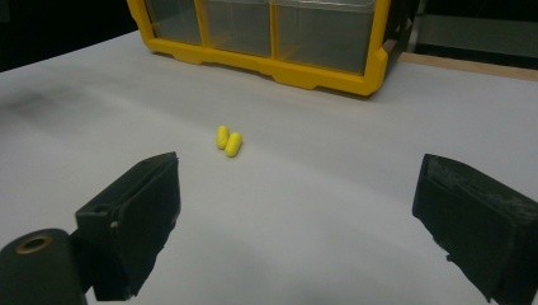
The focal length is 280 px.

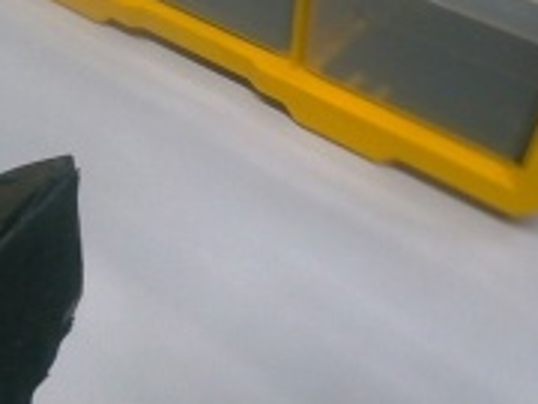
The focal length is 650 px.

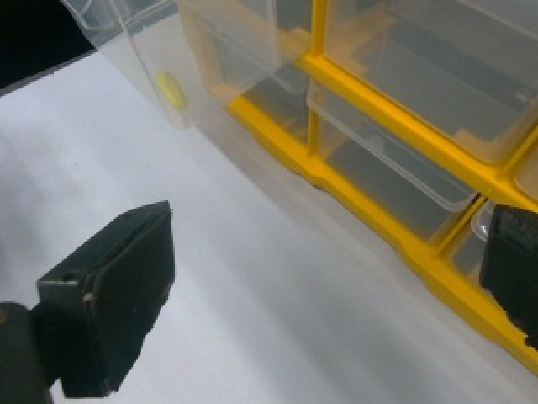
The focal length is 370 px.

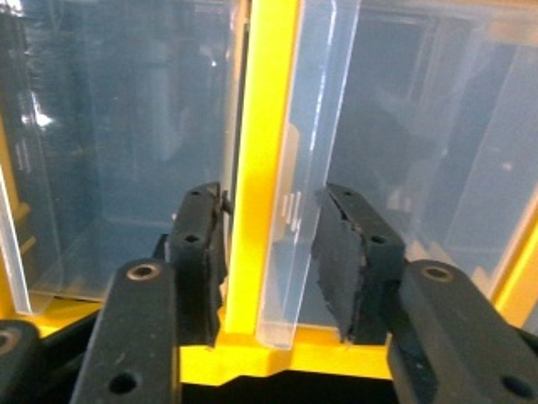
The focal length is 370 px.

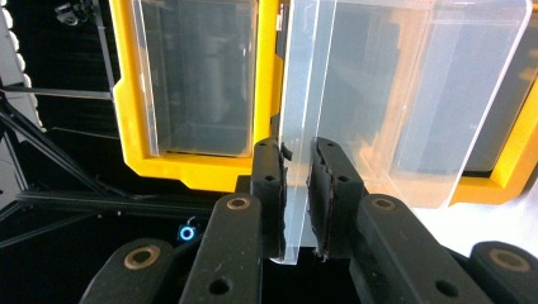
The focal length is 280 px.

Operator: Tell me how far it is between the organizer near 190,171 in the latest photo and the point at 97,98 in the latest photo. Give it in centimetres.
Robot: 208.6 cm
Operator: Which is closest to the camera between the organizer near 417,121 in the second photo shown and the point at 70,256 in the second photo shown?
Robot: the point at 70,256 in the second photo shown
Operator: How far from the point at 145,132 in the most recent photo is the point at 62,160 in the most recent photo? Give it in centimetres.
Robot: 137.6 cm
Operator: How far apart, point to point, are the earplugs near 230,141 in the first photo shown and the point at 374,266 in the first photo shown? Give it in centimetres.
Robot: 15.2 cm
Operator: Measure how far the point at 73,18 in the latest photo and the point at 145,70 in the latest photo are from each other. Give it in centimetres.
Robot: 206.0 cm
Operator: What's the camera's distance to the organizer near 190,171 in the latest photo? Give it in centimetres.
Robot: 21.4 cm
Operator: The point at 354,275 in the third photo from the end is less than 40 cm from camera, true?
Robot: yep
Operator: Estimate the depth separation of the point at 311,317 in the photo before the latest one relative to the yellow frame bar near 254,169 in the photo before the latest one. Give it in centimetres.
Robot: 3.1 cm
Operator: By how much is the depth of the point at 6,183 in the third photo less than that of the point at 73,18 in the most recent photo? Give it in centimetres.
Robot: 137.7 cm
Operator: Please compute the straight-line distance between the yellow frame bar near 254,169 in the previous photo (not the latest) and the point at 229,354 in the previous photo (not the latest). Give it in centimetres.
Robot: 7.2 cm
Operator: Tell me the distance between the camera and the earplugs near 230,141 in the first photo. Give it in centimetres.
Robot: 25.0 cm
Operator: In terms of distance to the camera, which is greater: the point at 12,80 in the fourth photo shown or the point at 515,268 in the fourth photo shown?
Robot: the point at 515,268 in the fourth photo shown
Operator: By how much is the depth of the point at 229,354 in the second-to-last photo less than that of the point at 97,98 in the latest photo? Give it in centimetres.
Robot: 177.9 cm
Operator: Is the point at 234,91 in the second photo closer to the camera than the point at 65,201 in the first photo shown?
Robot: nope
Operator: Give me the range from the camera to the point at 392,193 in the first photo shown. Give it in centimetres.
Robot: 20.5 cm
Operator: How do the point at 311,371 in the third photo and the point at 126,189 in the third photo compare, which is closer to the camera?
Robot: the point at 311,371 in the third photo
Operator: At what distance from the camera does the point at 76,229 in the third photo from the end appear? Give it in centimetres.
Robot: 30.5 cm
